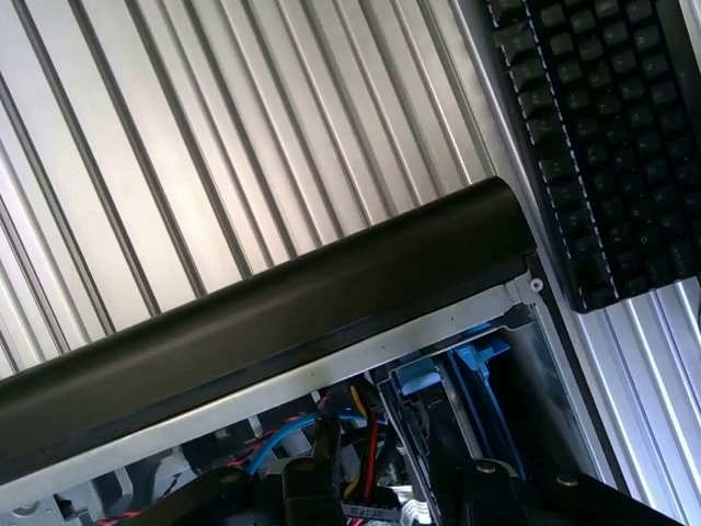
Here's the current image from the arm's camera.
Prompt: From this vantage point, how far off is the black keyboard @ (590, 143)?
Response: Around 0.291 m

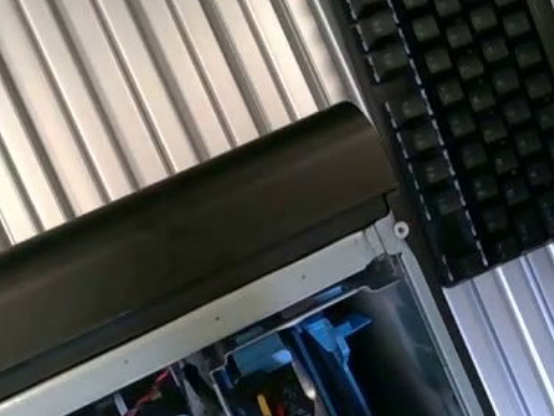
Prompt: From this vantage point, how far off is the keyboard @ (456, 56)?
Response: Around 0.342 m

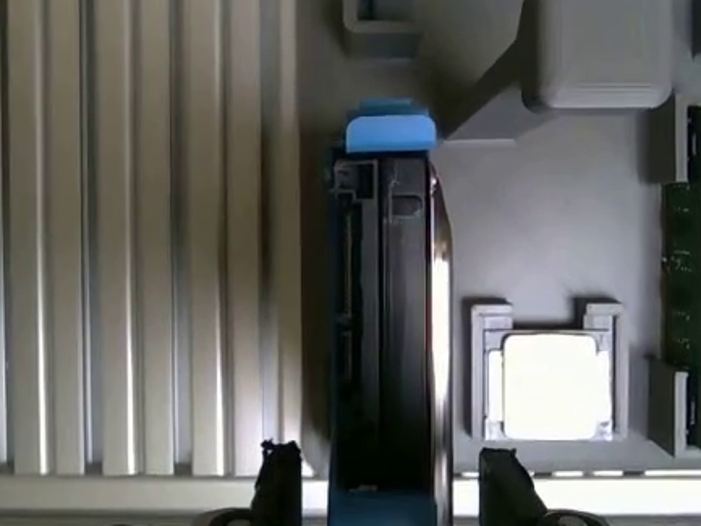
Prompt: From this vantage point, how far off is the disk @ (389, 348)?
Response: Around 0.126 m

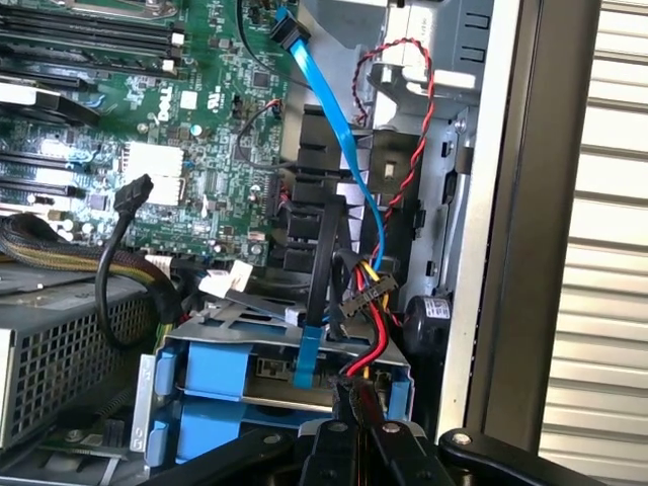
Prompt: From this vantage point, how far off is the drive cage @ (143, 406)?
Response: Around 0.176 m

